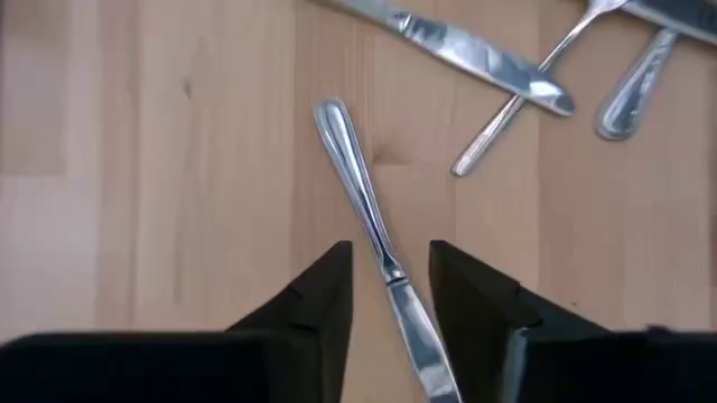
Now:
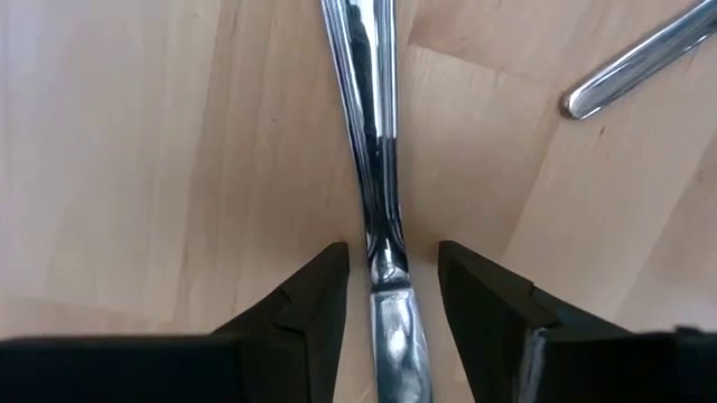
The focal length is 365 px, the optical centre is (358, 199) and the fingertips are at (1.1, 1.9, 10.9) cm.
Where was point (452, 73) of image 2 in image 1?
[395, 172]
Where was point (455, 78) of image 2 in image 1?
[398, 174]
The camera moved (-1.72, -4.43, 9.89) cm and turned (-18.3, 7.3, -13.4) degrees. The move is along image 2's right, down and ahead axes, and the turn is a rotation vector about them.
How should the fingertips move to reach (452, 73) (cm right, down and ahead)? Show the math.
Same point in image 1: (395, 172)
Lens distortion: small
Corrected for the turn = (395, 172) rotated by (18.3, -7.3, 13.4) degrees = (369, 54)
Parallax in x = 369 - 452 = -83 px
Pixels from centre = 369 - 358 = 11 px
Depth = (focal length · move right - pixels from centre · move ahead) / parallax = (365 · (-1.72) - 11 · 9.89) / (-83) = (-627.8 - 108.79) / (-83) = -736.59 / (-83) = 8.9 cm
Right of the camera = (x - centre x) · depth / focal length = (452 - 358) · 8.9 / 365 = 2.3 cm
Down from the camera = (y - centre y) · depth / focal length = (73 - 199) · 8.9 / 365 = -3.1 cm
Offset = (right, down, depth) - fingertips = (2.3, -3.1, 8.9) - (1.1, 1.9, 10.9) = (1.2, -5.0, -2.0) cm
Would the fingertips close on that exact spot? no
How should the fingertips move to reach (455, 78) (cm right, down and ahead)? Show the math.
Same point in image 1: (398, 174)
Lens distortion: small
Corrected for the turn = (398, 174) rotated by (18.3, -7.3, 13.4) degrees = (372, 57)
Parallax in x = 372 - 455 = -83 px
Pixels from centre = 372 - 358 = 14 px
Depth = (focal length · move right - pixels from centre · move ahead) / parallax = (365 · (-1.72) - 14 · 9.89) / (-83) = (-627.8 - 138.46) / (-83) = -766.26 / (-83) = 9.2 cm
Right of the camera = (x - centre x) · depth / focal length = (455 - 358) · 9.2 / 365 = 2.4 cm
Down from the camera = (y - centre y) · depth / focal length = (78 - 199) · 9.2 / 365 = -3.0 cm
Offset = (right, down, depth) - fingertips = (2.4, -3.0, 9.2) - (1.1, 1.9, 10.9) = (1.3, -4.9, -1.7) cm
Would the fingertips close on that exact spot? no
